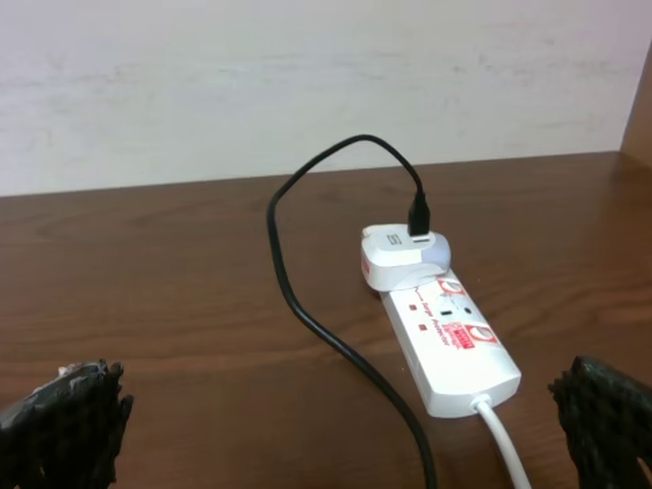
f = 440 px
**Which is nearer to the camera, would you say: the spot at (222, 448) or the spot at (196, 330)?
A. the spot at (196, 330) B. the spot at (222, 448)**
B

**How far off is the spot at (545, 118) from the spot at (352, 124)?
A. 184.1 cm B. 28.3 cm C. 52.8 cm D. 98.6 cm**
B

**Compute the depth of the spot at (352, 124) in camera coordinates.
A. 118.0 cm B. 59.4 cm**
B

**Tell me the distance from the camera to the spot at (484, 275).
A. 18.5 cm B. 8.5 cm C. 88.6 cm D. 40.5 cm**
D

**Would you say the spot at (545, 118) sits under 44 cm away from the camera?
A. No B. Yes**
A

